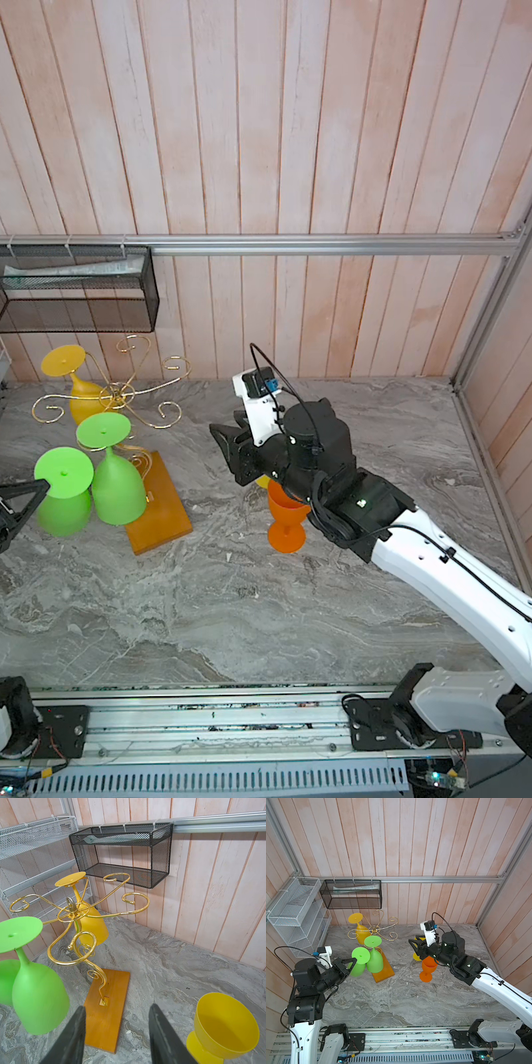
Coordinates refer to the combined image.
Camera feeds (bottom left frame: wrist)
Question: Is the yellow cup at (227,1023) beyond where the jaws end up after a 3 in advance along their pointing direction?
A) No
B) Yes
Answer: B)

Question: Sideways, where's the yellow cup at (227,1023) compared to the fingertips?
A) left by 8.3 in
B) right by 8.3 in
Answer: B)

